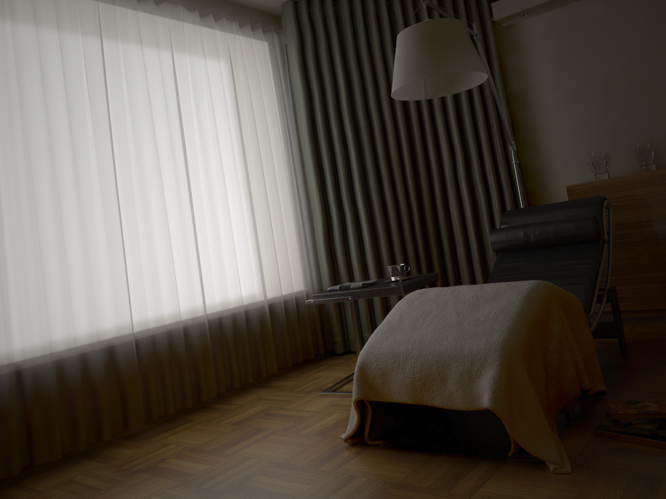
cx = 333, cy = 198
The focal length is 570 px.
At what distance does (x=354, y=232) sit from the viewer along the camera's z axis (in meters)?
3.92

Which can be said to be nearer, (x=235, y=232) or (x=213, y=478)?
(x=213, y=478)

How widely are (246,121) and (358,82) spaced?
34.0 inches

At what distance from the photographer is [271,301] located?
11.9 ft

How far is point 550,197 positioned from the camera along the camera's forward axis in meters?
4.19

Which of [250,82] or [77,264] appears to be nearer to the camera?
[77,264]

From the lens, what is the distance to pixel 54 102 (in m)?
2.73

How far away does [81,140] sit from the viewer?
280 cm

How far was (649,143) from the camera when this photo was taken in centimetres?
349

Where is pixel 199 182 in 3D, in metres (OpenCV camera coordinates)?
(-0.77, -0.09, 3.30)

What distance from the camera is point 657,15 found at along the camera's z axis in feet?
12.2

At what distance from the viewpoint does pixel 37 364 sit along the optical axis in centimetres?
246

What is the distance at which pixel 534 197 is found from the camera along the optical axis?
4258 mm

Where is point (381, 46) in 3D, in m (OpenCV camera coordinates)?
(0.35, -1.10, 4.16)

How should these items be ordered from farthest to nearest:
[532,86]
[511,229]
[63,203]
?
[532,86]
[511,229]
[63,203]

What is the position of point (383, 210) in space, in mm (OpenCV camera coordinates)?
(349, 85, 3976)

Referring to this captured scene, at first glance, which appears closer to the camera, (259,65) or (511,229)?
(511,229)

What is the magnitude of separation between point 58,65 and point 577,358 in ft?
8.64

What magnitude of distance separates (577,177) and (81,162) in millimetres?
3212

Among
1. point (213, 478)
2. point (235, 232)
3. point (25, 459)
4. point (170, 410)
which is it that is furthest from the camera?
point (235, 232)

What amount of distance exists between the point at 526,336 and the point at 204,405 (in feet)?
6.32

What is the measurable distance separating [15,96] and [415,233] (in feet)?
8.42

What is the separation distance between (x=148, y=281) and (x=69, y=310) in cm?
45
